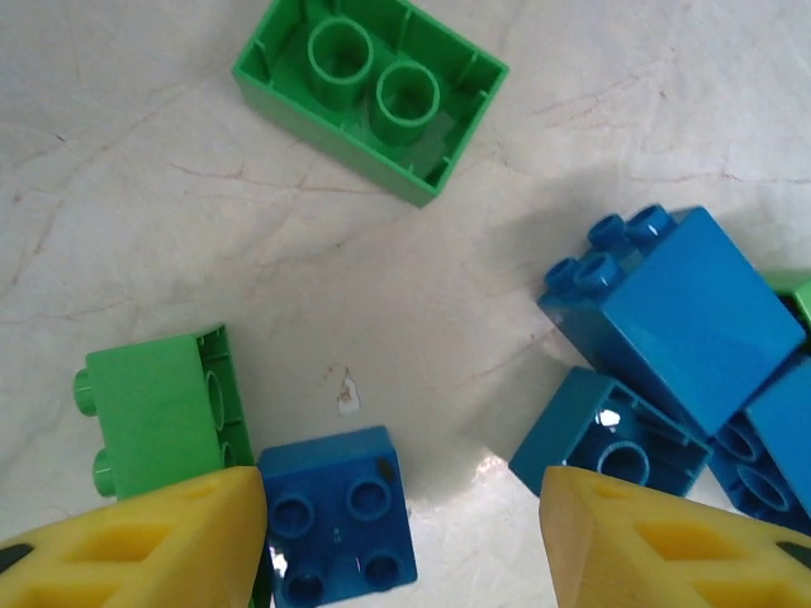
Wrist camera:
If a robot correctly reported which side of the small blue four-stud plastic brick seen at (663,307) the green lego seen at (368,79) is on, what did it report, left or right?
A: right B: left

B

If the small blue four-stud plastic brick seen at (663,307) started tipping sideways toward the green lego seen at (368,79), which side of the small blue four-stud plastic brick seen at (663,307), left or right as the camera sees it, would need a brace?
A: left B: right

A

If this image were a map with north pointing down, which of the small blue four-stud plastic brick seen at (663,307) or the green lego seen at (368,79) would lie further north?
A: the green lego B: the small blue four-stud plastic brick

B

